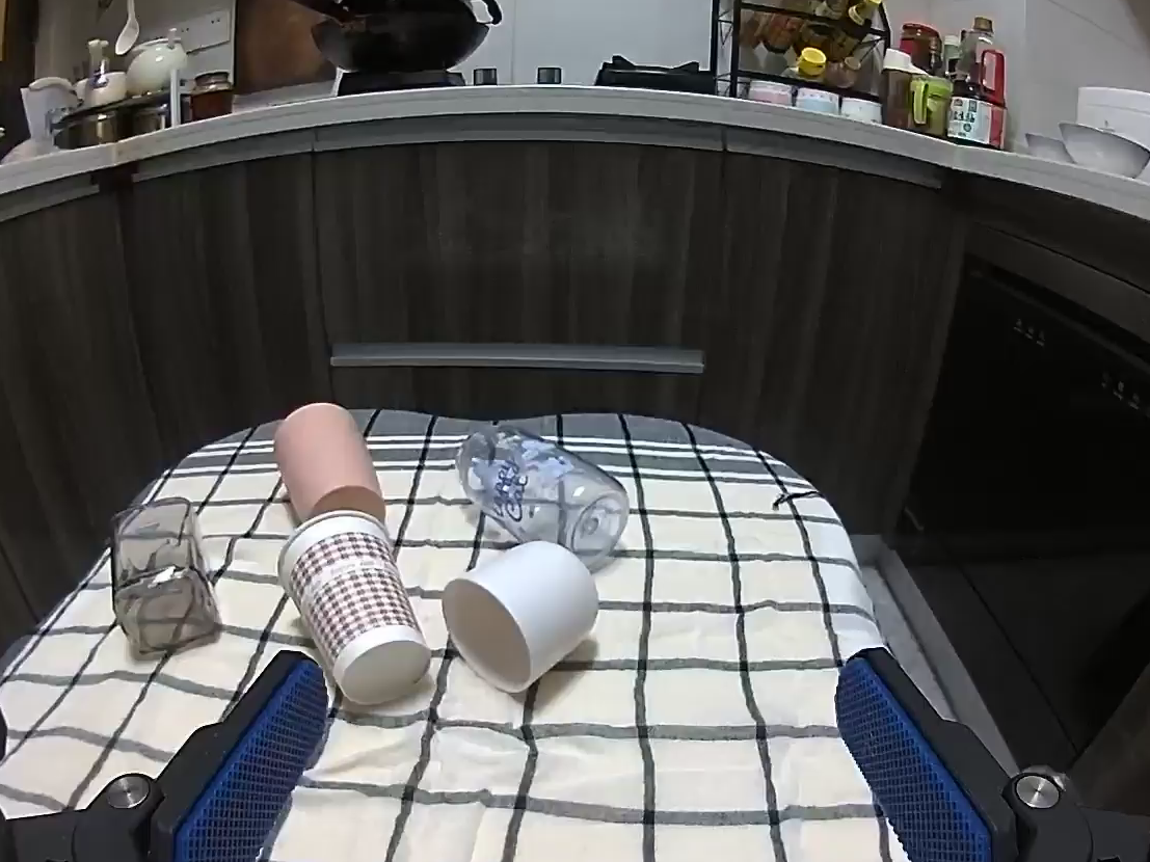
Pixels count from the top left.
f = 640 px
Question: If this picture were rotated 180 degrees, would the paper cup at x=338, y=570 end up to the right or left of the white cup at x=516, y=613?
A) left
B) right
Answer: B) right

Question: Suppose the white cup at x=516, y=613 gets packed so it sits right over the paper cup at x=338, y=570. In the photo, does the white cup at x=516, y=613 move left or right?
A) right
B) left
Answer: B) left

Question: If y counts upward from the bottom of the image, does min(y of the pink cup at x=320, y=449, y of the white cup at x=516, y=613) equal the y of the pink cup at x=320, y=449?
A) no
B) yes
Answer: A) no

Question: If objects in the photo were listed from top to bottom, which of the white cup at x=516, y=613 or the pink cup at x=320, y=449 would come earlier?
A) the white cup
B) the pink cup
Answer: B) the pink cup

